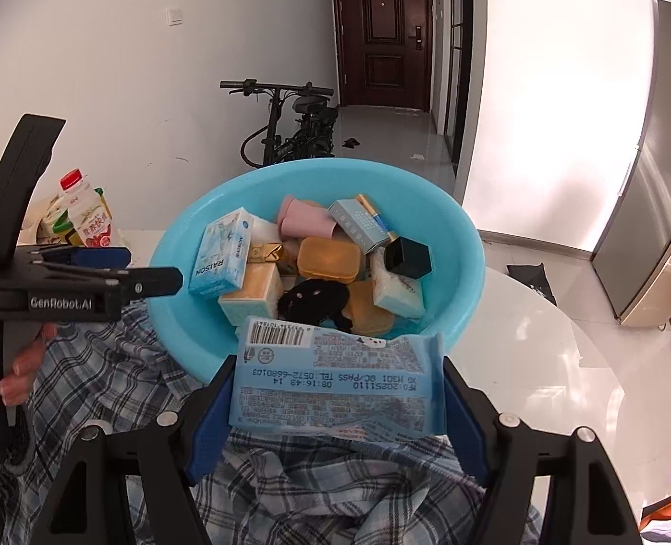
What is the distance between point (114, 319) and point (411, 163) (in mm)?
2484

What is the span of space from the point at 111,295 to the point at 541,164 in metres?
1.63

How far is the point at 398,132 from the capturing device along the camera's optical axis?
2.86 m

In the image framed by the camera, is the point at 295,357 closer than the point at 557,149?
Yes

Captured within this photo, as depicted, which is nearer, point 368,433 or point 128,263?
point 368,433

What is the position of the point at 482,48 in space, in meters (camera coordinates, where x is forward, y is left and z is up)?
(0.886, -0.636, 0.983)

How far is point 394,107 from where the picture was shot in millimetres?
3552

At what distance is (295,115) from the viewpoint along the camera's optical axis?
7.335 feet

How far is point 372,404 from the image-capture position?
0.286ft

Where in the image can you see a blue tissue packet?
(336, 382)

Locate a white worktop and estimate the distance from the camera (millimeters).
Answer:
[519,344], 291 millimeters

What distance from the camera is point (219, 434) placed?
0.08m

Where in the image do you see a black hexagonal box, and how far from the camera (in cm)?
(408, 258), 28.5 cm

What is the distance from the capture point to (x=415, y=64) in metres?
3.02

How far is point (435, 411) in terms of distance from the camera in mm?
88

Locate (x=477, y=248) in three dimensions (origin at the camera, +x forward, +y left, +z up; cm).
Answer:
(23.1, -12.1, 2.2)

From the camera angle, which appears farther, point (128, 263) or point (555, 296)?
point (555, 296)

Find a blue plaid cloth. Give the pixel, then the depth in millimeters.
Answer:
[336,502], 161 millimeters

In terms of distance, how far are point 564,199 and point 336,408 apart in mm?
1744

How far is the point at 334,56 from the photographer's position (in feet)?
10.17

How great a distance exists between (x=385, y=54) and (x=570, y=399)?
408.8 cm
